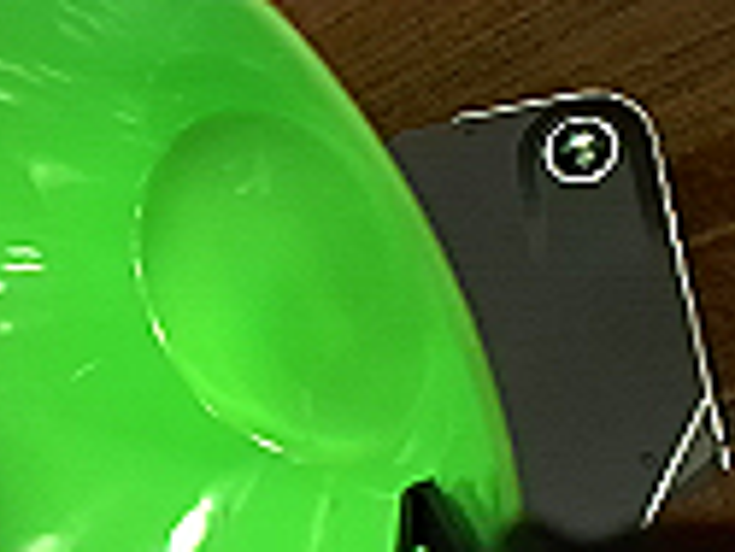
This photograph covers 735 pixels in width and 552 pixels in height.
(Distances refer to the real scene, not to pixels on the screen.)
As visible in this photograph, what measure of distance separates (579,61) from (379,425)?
640 mm

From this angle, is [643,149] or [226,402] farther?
[643,149]

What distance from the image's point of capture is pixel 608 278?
427 mm

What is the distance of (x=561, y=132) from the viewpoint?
1.455 feet

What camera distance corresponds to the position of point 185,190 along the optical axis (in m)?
0.167

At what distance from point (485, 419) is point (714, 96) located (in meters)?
0.673

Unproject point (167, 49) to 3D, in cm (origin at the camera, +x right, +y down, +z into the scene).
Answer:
(-4.9, -5.5, 13.0)

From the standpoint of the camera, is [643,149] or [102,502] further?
[643,149]

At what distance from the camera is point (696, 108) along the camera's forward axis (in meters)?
0.618

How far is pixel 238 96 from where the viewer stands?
0.139m

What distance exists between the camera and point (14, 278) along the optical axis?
171 millimetres

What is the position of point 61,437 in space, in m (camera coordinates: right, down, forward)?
(-0.100, 0.053, 0.174)

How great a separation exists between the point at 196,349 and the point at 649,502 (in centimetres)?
35.7

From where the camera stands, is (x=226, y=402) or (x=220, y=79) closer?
(x=220, y=79)

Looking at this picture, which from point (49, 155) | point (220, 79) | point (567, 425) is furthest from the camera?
point (567, 425)

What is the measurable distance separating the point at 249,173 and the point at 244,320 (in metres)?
0.047

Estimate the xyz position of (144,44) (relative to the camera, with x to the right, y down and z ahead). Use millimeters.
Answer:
(-54, -57, 130)

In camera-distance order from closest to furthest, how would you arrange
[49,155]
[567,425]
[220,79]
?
[220,79] → [49,155] → [567,425]

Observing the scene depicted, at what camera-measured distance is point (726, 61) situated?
1.978 ft

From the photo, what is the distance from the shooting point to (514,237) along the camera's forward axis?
457 millimetres

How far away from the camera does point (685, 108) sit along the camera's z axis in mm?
622

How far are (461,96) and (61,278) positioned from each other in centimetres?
65.0

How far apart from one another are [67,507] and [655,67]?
714 mm
